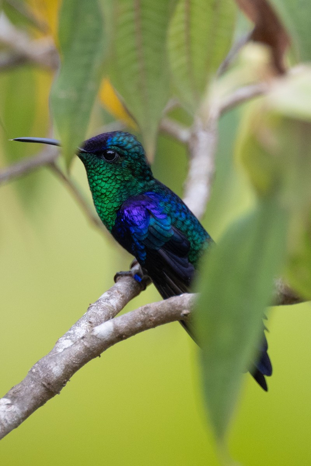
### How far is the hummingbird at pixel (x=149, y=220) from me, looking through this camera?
8.2 in

